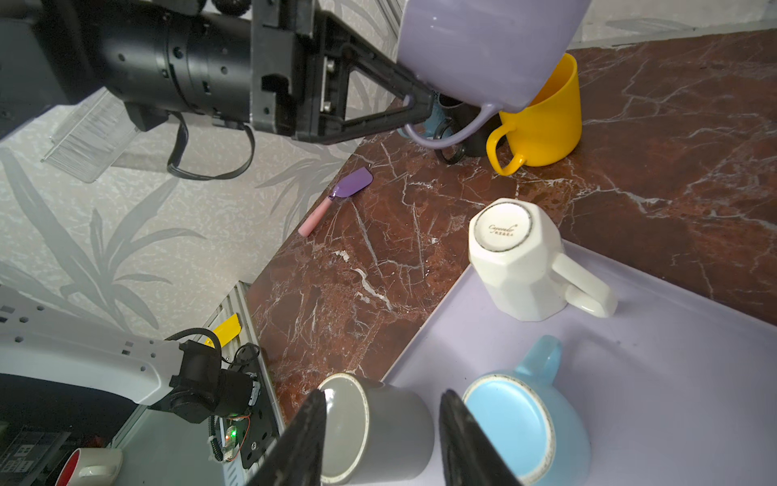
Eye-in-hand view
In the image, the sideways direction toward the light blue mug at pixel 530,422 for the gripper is right.
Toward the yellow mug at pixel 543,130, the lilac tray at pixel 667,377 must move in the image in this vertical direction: up.
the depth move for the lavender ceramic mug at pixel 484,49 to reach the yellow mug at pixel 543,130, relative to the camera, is farther
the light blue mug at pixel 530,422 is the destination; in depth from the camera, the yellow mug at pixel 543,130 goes closer
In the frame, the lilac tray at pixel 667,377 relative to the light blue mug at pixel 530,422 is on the right.
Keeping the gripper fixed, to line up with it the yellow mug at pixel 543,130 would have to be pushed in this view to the left.
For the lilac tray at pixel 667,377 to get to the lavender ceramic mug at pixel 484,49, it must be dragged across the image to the left.
